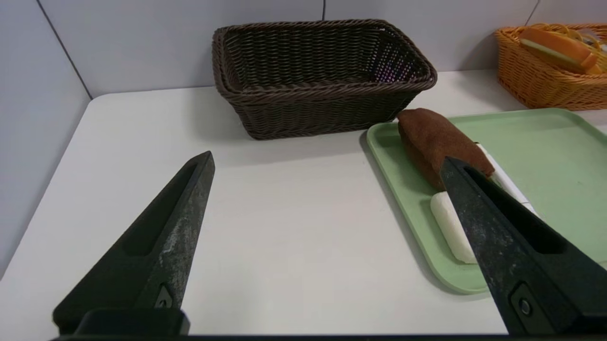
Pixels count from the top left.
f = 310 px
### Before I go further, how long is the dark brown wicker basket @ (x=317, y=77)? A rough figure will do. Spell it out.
thirty centimetres

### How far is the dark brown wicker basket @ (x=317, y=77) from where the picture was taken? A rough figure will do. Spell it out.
fifty-six centimetres

